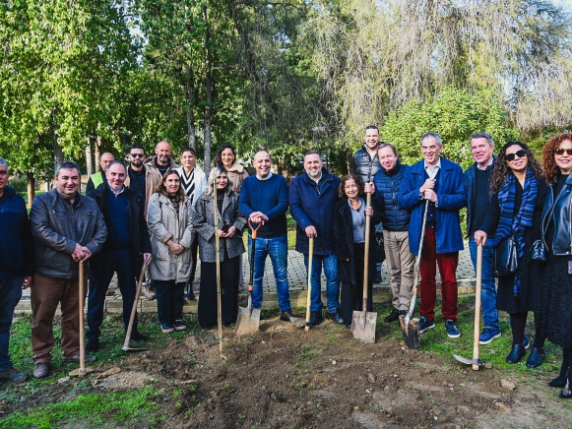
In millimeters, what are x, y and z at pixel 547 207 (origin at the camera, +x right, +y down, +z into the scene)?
(2138, -60, 4080)

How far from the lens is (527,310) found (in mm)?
4526

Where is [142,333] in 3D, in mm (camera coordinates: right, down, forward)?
(-1712, 1412, 5901)

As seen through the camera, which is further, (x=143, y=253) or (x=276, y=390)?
(x=143, y=253)

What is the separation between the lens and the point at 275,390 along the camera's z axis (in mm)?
4077

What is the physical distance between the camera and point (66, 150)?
50.3 feet

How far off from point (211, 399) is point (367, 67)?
13053 mm

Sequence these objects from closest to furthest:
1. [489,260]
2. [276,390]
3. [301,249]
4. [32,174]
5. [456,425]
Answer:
[456,425], [276,390], [489,260], [301,249], [32,174]

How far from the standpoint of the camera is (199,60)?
17065 mm

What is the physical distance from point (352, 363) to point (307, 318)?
4.05 ft

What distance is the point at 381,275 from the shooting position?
27.1 ft

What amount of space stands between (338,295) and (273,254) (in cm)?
100

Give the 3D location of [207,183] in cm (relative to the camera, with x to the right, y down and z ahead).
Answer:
(-100, -39, 631)

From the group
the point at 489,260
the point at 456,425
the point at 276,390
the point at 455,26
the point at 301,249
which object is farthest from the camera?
the point at 455,26

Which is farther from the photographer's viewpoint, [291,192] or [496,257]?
[291,192]

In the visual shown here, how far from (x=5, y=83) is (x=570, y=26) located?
1639 centimetres

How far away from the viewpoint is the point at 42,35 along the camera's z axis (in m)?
14.0

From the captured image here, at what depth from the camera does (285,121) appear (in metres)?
17.0

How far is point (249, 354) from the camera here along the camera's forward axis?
4.99m

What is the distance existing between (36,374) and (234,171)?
316 centimetres

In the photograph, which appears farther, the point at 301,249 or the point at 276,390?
the point at 301,249

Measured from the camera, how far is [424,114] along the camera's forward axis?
10.9m

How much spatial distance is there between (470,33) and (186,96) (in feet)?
31.0
